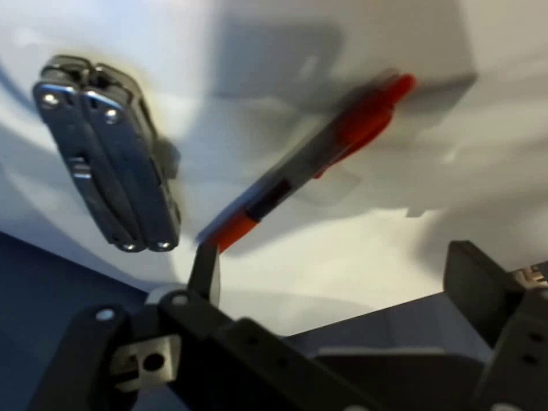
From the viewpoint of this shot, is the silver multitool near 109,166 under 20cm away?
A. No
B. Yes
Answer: B.
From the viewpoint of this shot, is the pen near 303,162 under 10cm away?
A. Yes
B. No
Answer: B.
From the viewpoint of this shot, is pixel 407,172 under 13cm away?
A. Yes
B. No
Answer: B.
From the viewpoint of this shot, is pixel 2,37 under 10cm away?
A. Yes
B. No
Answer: B.
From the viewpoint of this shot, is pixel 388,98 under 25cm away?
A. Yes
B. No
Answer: A.
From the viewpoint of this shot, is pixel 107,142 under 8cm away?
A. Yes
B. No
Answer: B.
